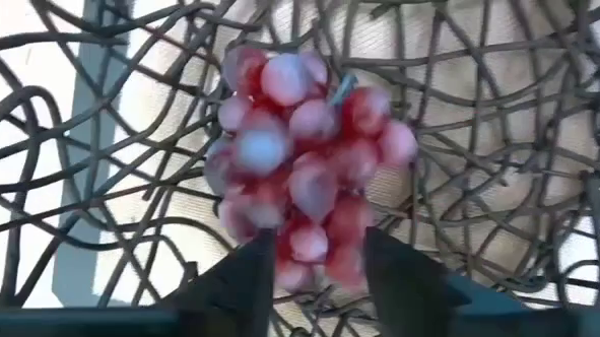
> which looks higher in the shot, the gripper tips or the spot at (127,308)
The gripper tips.
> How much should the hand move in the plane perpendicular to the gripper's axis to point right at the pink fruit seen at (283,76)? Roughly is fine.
Left: 12 mm, up: 52 mm.
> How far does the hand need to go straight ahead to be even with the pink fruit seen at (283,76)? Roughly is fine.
Approx. 28 mm.
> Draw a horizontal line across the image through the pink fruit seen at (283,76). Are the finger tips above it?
No.
